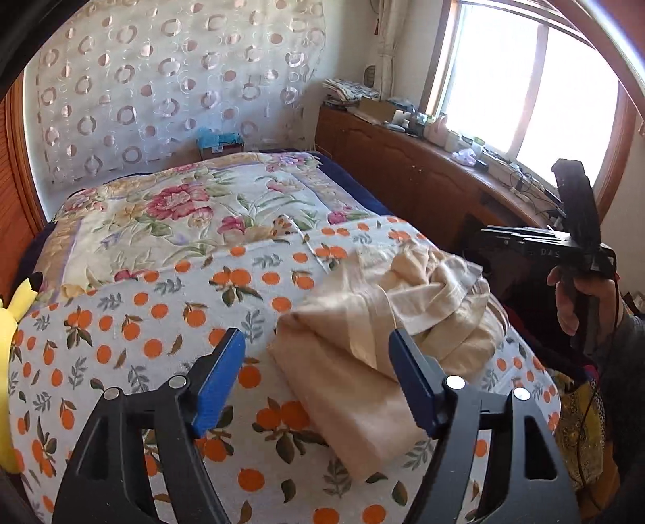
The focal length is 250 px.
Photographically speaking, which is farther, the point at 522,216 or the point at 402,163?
the point at 402,163

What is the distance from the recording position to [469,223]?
1.10 m

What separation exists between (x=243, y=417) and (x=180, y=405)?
13.0 cm

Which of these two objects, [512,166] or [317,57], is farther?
[317,57]

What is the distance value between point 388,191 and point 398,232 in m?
1.24

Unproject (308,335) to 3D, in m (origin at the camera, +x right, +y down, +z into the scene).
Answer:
(-0.006, 0.051, 0.195)

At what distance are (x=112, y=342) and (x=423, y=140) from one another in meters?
1.78

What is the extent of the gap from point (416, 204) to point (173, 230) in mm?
1271

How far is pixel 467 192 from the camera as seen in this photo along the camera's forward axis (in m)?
1.06

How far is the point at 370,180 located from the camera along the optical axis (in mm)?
1600

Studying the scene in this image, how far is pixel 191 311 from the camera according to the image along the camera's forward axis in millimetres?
224

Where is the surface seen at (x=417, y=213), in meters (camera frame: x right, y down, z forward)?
(0.603, -0.345, 1.376)

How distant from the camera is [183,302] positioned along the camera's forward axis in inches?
9.02

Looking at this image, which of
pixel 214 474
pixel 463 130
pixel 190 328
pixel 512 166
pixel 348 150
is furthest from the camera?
pixel 348 150

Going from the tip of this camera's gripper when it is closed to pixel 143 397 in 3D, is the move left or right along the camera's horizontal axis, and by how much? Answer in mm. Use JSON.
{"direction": "left", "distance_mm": 57}

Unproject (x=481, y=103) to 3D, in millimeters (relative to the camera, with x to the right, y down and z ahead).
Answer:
(1121, -1148, 1125)

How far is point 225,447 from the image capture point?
0.14 metres

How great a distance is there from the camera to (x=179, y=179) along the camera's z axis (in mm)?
922

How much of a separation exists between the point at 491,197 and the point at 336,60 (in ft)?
5.26

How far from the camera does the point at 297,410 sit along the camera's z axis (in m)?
0.18

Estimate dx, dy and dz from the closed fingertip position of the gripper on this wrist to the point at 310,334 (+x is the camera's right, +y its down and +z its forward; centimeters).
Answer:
(-0.5, 1.5, 6.5)

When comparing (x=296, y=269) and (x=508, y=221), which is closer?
(x=296, y=269)

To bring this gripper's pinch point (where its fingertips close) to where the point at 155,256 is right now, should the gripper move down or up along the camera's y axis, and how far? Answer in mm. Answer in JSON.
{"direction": "up", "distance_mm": 78}

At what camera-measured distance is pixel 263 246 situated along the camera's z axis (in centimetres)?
30.8

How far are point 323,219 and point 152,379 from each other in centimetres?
75.8

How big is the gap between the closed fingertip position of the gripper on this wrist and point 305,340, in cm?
6.7

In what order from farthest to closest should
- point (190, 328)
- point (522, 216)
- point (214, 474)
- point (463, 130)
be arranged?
point (463, 130) > point (522, 216) > point (190, 328) > point (214, 474)
